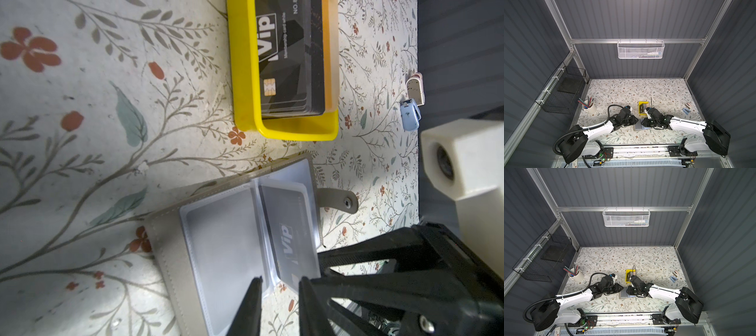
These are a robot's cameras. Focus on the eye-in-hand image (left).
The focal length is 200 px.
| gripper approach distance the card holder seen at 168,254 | 0.025 m. |
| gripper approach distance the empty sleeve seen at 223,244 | 0.044 m. |
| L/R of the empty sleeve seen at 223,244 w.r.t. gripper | Left. |
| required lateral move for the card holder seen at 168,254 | Left. |
